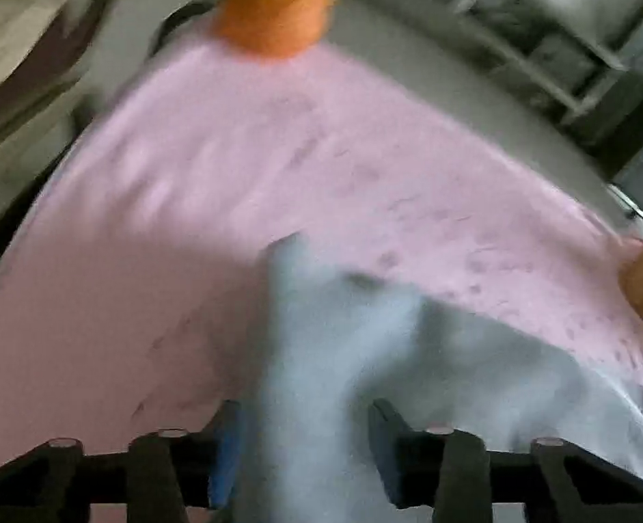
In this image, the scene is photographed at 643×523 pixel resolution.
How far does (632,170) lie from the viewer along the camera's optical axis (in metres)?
2.119

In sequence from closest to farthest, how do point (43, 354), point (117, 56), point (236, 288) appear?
point (43, 354) → point (236, 288) → point (117, 56)

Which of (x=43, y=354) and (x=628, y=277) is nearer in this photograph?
(x=43, y=354)

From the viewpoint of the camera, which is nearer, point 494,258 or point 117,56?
point 494,258

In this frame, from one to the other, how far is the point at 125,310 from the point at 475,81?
2206 mm

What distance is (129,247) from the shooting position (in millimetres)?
260

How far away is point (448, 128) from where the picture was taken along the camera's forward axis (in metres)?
0.568

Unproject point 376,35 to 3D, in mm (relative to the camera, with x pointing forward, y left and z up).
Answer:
(1887, -218, 905)

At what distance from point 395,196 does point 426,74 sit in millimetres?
1634

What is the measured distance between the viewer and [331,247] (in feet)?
1.112

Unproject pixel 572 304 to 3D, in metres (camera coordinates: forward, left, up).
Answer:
(0.464, -0.251, -0.040)

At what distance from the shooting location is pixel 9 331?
19.8cm

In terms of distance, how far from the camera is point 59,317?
0.706ft

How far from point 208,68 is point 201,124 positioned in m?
0.087

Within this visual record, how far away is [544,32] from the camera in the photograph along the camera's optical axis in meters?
2.117

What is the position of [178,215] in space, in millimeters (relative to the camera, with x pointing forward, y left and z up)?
(291, 84, 28)

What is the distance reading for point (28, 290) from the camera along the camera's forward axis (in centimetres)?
21.5

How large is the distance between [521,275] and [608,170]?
2.234m

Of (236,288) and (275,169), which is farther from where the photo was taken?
(275,169)

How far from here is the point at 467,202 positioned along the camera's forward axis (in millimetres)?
476

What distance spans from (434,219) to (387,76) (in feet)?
4.551

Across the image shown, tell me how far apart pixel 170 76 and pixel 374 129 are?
198mm

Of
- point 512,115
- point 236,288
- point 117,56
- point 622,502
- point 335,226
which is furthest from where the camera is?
point 512,115
